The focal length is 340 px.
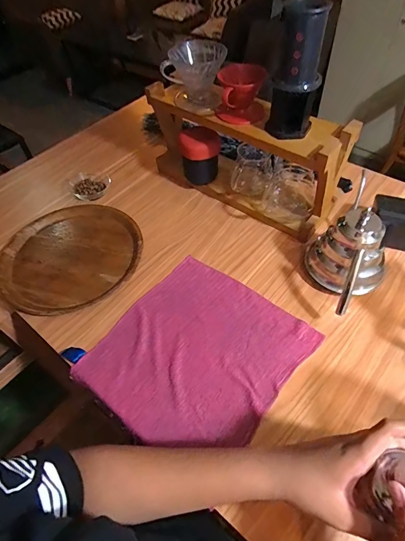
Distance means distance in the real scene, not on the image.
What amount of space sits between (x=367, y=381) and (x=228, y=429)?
0.231 m

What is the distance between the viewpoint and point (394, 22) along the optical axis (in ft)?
5.927

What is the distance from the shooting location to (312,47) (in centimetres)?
50.8

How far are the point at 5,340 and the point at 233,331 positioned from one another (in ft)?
1.943

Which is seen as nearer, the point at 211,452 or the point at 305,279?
the point at 211,452

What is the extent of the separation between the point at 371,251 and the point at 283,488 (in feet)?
1.292

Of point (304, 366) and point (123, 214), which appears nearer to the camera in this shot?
point (304, 366)

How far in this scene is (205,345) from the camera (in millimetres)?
578

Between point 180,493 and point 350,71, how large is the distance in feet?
7.885

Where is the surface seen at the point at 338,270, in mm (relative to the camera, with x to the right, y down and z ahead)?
(249, 0, 614)

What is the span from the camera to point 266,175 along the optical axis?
761 mm

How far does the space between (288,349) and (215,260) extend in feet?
0.769

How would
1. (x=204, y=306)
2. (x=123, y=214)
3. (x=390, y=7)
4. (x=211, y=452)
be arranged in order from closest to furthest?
(x=211, y=452) → (x=204, y=306) → (x=123, y=214) → (x=390, y=7)

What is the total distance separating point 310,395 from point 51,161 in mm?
883

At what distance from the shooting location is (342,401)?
0.511m

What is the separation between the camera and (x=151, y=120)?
3.218 feet

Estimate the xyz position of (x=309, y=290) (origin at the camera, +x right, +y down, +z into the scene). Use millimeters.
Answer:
(204, 38, 639)

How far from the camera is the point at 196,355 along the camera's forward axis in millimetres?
568

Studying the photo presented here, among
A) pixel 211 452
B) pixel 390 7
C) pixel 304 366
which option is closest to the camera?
pixel 211 452

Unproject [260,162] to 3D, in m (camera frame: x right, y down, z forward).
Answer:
(0.127, -0.236, 0.740)

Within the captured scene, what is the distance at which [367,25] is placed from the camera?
73.27 inches

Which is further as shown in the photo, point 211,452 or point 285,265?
point 285,265

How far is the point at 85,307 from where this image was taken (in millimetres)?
640
